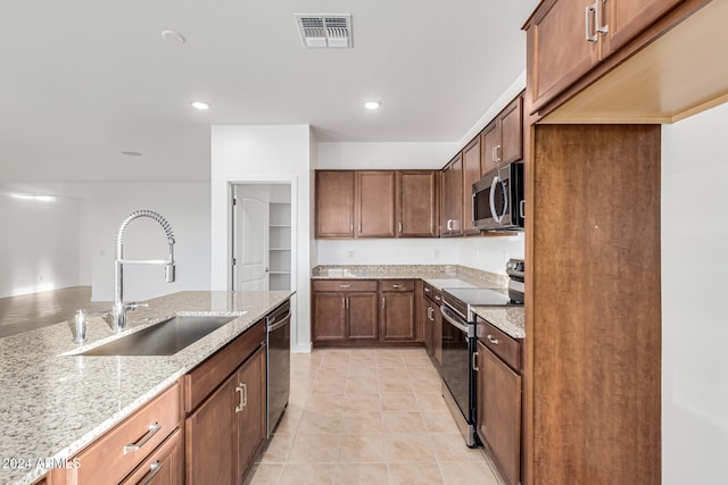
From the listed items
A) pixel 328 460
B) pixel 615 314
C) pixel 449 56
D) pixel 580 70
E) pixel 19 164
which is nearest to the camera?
pixel 580 70

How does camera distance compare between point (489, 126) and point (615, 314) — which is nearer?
point (615, 314)

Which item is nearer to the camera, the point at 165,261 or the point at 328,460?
the point at 165,261

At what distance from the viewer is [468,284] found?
3619mm

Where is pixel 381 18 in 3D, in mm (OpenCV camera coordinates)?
(109, -1385, 2191)

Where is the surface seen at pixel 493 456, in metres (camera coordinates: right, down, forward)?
(0.72, 1.20, 1.98)

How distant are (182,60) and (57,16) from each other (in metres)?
0.72

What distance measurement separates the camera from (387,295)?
4379mm

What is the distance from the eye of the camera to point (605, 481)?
5.16ft

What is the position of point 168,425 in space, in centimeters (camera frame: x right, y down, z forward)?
(-63, 59, 114)

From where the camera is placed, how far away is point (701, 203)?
1421 millimetres

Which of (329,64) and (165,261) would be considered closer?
(165,261)

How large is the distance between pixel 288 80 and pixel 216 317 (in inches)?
80.9

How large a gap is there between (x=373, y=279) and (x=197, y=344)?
9.89 ft

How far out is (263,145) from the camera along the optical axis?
13.8 feet

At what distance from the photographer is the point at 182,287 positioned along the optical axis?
843 centimetres

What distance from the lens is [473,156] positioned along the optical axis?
313cm

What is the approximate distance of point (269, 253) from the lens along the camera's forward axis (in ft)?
17.1

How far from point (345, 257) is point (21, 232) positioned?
946cm

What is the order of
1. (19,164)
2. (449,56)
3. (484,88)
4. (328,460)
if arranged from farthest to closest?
(19,164), (484,88), (449,56), (328,460)

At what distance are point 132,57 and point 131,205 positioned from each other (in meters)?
7.08

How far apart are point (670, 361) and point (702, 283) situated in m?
0.38

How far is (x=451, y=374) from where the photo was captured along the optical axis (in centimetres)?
270
